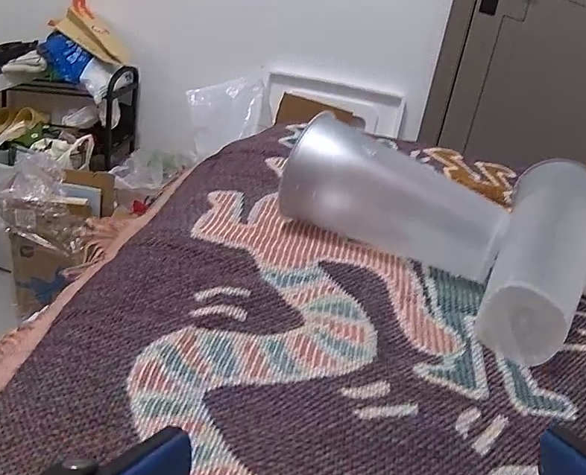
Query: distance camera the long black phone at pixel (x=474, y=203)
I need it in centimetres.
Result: no long black phone visible
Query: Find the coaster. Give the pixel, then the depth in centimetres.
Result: no coaster in view
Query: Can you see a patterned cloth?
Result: yes
